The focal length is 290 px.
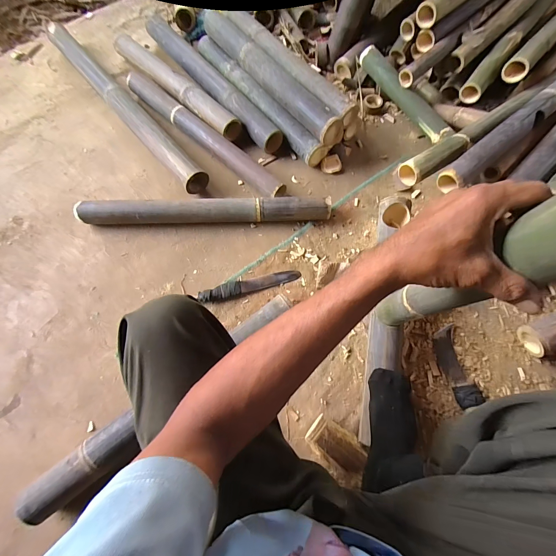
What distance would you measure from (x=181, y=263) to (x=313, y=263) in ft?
1.126

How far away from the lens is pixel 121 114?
0.873 metres

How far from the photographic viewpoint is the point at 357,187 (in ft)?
2.774

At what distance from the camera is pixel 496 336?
2.252ft

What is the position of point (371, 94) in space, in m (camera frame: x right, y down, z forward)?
(0.303, -0.593, 0.949)

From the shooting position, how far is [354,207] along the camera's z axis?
2.690 feet

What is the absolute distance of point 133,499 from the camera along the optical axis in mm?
190

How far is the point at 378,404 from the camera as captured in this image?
539 mm

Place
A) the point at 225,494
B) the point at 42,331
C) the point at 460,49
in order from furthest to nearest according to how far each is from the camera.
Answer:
the point at 460,49 > the point at 42,331 > the point at 225,494

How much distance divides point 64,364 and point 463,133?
1.121m

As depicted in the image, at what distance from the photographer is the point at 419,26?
0.838 meters

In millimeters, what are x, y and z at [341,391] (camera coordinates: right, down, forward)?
(140, 252, 651)

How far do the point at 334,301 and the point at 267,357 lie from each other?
0.081 m

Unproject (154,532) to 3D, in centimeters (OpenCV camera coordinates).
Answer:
(-7.3, 15.1, 17.3)

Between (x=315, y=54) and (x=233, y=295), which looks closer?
(x=233, y=295)

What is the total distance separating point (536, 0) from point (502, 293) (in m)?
1.175

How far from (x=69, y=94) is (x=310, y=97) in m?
0.811

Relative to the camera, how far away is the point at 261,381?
0.267 meters

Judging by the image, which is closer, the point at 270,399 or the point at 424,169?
the point at 270,399

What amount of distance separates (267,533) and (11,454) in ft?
2.041

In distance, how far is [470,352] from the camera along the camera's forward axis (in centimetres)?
67.6

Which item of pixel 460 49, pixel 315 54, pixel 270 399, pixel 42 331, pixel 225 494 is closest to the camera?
pixel 270 399
